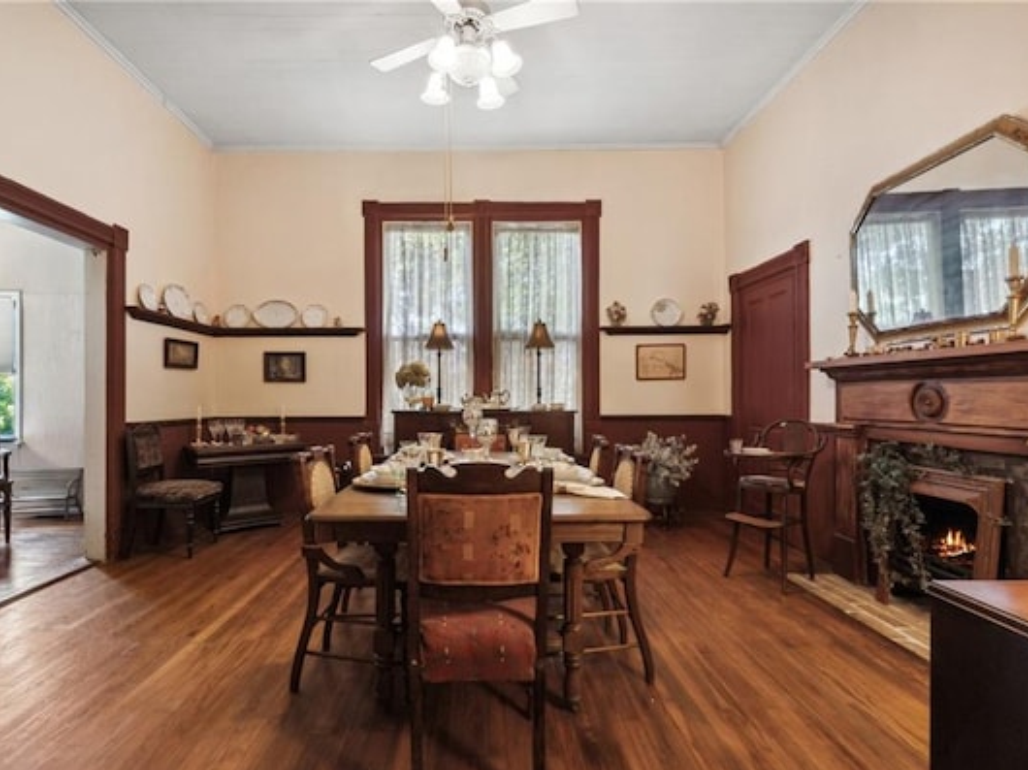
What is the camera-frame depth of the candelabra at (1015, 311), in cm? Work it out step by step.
Opposite edges: (1014, 275), (1014, 340)
Actual size across the line of sight ≈ 29.1 cm
Apparent size = 340 - 275 = 65 px
Focal length ≈ 560 px
Distance = focal length × actual size / apparent size = 560 × 29.1 / 65 = 250.7 cm
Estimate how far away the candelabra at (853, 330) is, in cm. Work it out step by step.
Opposite edges: (854, 310), (851, 356)
Actual size across the line of sight ≈ 29.4 cm
Apparent size = √((854 - 851)² + (356 - 310)²) = 46 px
Distance = focal length × actual size / apparent size = 560 × 29.4 / 46 = 357.9 cm
